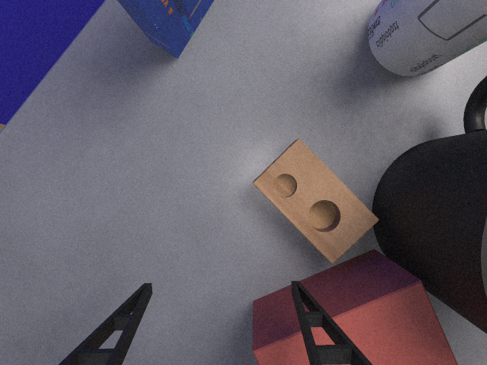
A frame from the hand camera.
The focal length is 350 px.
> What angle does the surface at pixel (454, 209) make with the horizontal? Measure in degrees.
90
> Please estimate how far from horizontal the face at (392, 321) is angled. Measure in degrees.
0
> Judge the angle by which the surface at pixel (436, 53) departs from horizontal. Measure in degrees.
90
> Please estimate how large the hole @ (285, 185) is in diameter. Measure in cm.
1.4
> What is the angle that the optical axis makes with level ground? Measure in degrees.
87
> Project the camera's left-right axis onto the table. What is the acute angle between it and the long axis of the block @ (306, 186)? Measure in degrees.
45
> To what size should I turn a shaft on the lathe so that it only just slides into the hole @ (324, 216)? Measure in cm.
1.9
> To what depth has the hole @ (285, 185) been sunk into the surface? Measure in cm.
0.5
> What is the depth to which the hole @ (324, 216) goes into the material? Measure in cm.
1.3
